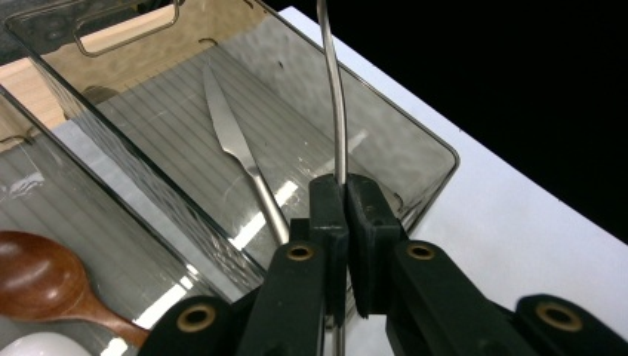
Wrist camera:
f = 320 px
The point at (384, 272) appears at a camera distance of 3.1 inches.
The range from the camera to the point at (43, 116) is 9.5 inches.
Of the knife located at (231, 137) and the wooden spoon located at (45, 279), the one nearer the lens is the wooden spoon.
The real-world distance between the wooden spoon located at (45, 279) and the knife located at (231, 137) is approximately 6.1 inches.
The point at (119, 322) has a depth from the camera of 7.0 inches.
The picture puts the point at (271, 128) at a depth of 11.5 inches.
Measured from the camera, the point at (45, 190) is 8.5 inches away.
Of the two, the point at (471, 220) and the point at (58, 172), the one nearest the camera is the point at (58, 172).
